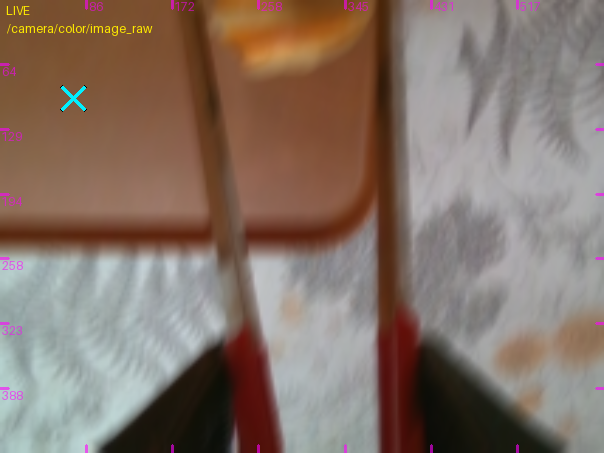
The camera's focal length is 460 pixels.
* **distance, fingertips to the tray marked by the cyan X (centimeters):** 17
